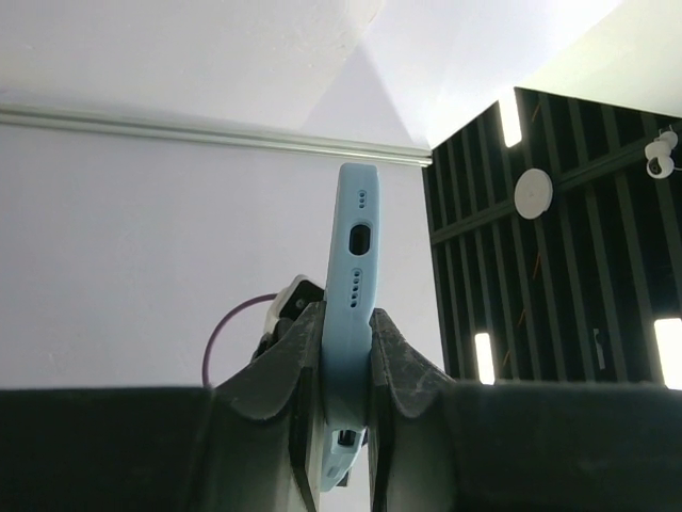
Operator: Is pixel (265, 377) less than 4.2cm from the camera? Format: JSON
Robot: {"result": false}
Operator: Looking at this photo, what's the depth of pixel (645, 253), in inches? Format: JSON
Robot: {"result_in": 70.2}
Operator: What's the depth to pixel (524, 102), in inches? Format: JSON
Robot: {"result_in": 94.3}
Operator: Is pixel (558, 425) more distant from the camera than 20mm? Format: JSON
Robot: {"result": true}
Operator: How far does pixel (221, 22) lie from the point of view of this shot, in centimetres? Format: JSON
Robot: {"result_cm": 65.3}
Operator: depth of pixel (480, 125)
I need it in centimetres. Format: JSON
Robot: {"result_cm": 269.6}
